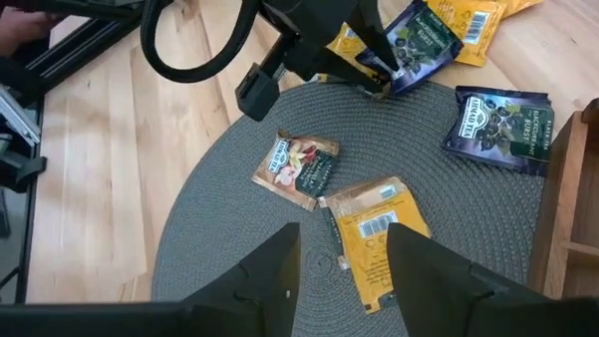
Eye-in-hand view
Seen from the wrist camera, if the gripper carried a box over to the dark packet @ [499, 135], which way would the gripper move, left or right?
right

To hold on to the yellow packet @ [470, 16] with a single half-width crop, which side should I cut away, left or right?
left

Is the left half of the image free of the yellow packet @ [470, 16]?
yes

Does the left side of the frame lie nearer to the dark packet @ [499, 135] than the right side does?
no

